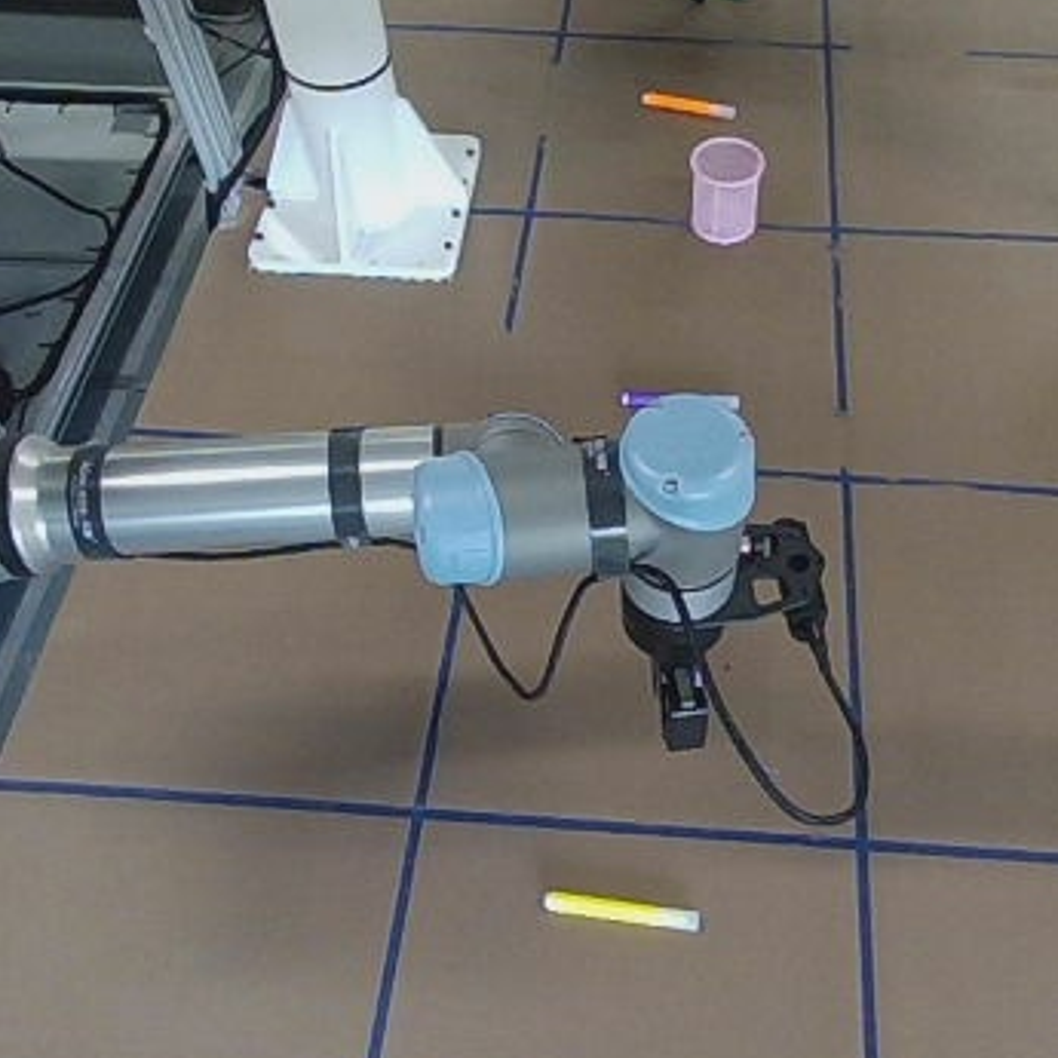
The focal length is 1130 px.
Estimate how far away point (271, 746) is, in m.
1.061
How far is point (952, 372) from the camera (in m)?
1.333
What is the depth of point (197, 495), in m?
0.728
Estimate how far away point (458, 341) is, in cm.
135.6
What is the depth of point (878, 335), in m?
1.365
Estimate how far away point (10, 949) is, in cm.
95.8
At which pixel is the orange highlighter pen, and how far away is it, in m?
(654, 99), 1.612 m
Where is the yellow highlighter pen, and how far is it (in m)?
(575, 906), 0.970 m
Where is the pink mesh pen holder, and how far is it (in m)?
(725, 191), 1.383 m
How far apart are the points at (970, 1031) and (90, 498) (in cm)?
78.2
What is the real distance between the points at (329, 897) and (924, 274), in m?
0.994
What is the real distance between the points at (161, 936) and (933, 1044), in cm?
65.0
